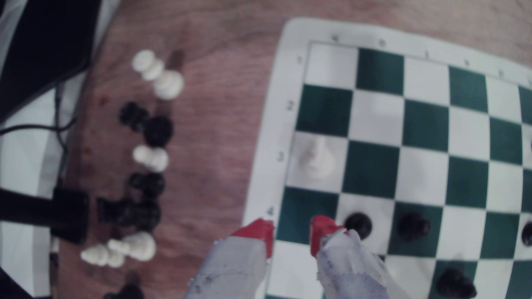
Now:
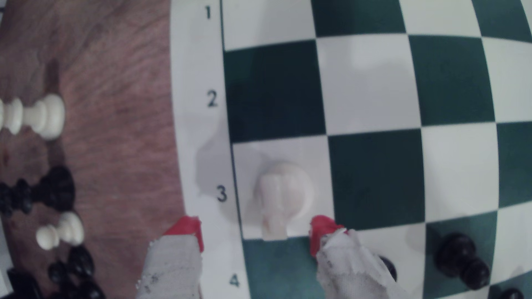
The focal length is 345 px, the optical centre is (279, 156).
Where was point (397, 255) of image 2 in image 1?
[374, 216]
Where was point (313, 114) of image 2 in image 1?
[343, 126]
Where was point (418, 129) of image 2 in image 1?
[398, 148]
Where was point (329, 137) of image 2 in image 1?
[349, 141]
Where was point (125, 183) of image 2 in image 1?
[218, 139]
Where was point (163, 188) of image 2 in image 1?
[244, 147]
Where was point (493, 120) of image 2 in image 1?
[446, 153]
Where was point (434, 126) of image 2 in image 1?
[409, 148]
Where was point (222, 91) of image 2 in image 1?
[296, 103]
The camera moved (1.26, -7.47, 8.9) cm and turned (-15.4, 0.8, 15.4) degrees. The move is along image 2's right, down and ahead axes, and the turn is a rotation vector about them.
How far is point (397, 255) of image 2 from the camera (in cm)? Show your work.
In image 1: (374, 216)
Lens distortion: too large to triangulate
Estimated depth ≈ 12.6 cm
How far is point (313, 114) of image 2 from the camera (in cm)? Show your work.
In image 1: (343, 126)
Lens distortion: small
Corrected for the turn = (343, 126) rotated by (15.4, -0.8, -15.4) degrees = (318, 12)
Disparity in y = 12 - 114 = -102 px
Pixels from centre = 12 - 156 = -144 px
Depth = (focal length * move down - pixels from centre * move ahead) / disparity = (345 * (-7.47) - (-144) * 8.9) / (-102) = (-2577.15 - (-1281.6)) / (-102) = -1295.55 / (-102) = 12.7 cm
